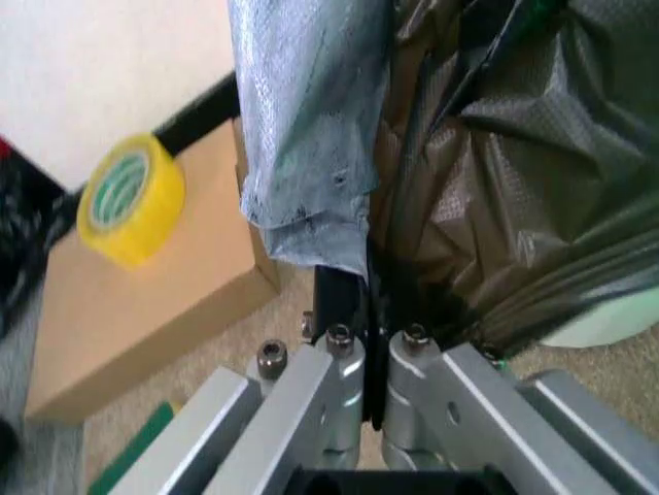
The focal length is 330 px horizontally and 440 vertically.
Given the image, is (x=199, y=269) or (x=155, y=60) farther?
(x=155, y=60)

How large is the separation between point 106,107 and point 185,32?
14.0 centimetres

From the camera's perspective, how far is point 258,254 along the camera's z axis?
351 millimetres

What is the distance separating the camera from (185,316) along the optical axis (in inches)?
13.77

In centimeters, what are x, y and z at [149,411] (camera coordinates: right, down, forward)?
(-20.1, 13.6, 37.0)

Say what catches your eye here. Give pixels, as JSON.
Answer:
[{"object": "tape roll", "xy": [132, 199]}]

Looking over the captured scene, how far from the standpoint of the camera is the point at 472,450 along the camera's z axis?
0.072m

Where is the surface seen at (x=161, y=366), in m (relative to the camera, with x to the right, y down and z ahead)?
(-0.195, 0.101, 0.386)

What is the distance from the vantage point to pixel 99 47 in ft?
1.357

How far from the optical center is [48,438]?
1.316 ft

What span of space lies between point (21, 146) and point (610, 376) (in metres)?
0.692

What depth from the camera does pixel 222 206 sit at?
0.376 m

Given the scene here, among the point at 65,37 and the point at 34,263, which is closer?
the point at 65,37

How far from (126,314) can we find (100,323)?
0.120 feet

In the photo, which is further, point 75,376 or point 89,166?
point 89,166

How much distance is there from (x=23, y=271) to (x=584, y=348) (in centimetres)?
72.4

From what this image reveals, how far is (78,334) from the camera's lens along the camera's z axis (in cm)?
38.2

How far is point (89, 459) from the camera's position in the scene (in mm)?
373
